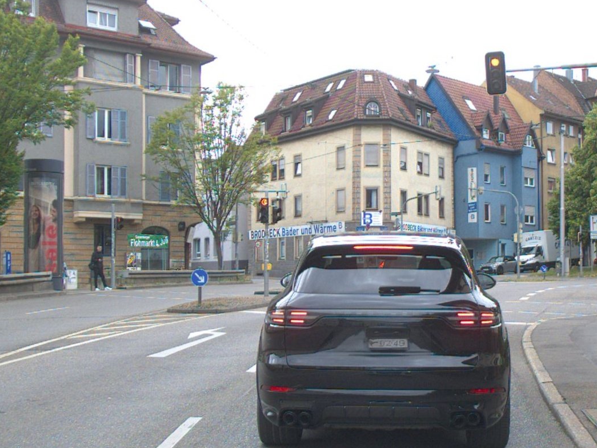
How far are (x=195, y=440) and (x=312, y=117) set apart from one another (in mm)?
68558

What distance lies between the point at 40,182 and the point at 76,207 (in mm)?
19588

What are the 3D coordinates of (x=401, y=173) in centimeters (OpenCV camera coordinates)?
(808, -379, 7180)

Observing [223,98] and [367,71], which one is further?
[367,71]

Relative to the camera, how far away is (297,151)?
252 feet

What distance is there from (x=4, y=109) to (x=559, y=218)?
155 ft

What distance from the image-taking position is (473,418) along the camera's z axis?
6.53 metres

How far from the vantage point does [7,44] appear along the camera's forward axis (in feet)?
102

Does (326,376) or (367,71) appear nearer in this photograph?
(326,376)

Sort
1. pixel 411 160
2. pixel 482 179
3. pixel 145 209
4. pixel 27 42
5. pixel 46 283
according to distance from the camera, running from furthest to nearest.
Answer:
pixel 482 179 > pixel 411 160 > pixel 145 209 > pixel 46 283 > pixel 27 42

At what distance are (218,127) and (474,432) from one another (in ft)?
162

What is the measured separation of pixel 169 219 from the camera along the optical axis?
58749 millimetres

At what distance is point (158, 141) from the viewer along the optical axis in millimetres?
53212

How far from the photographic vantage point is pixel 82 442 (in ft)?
24.7

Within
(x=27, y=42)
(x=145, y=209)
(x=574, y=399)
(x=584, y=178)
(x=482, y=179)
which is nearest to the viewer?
(x=574, y=399)

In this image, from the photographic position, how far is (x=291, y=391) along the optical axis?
6596 millimetres

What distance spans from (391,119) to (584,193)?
1526 cm

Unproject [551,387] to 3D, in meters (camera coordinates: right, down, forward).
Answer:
(2.66, 1.64, 9.53)

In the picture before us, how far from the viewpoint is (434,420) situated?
21.5ft

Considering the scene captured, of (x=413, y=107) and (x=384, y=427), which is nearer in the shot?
(x=384, y=427)

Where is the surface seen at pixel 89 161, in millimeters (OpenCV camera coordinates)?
(-12132, -3466, 55124)

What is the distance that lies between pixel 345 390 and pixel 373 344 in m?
0.38

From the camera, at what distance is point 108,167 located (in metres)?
55.9
